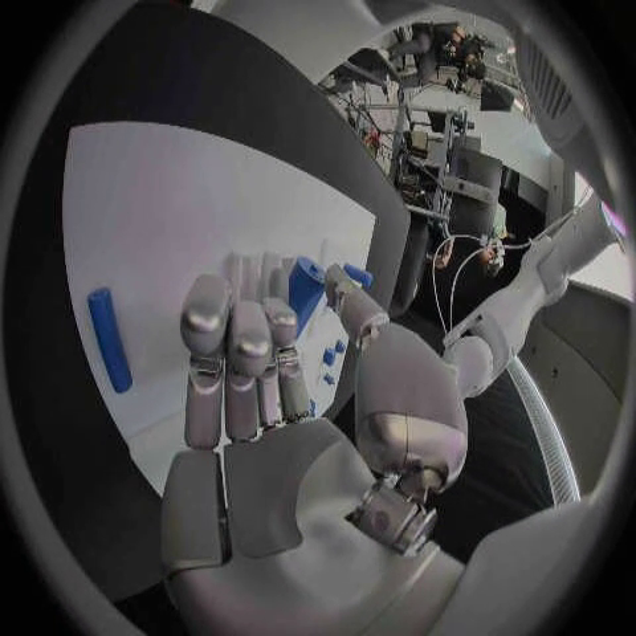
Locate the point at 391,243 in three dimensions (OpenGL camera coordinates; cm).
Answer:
(21.0, 15.8, -43.4)

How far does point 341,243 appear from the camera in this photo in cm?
23.0

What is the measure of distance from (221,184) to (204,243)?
0.033 m

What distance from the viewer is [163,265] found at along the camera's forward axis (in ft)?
0.272

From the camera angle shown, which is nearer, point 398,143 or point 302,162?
point 302,162

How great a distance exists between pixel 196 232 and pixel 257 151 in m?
0.063

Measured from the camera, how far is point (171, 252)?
8.5 centimetres

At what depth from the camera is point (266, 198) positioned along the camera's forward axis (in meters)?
0.124

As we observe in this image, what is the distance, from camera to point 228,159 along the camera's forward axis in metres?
0.091

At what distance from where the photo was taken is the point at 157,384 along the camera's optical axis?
0.317 feet

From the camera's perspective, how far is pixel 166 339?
3.79 inches

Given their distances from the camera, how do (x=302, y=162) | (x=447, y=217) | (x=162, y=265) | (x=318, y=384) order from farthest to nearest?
(x=447, y=217) → (x=318, y=384) → (x=302, y=162) → (x=162, y=265)

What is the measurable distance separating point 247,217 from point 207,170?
41 mm

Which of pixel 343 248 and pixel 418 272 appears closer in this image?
pixel 343 248

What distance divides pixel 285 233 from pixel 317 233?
0.047 meters

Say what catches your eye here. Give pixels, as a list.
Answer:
- blue rod (110, 339)

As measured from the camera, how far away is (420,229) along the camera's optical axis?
3.954 feet

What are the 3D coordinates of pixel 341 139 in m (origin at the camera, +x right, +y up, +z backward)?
(0.032, 0.161, -0.163)
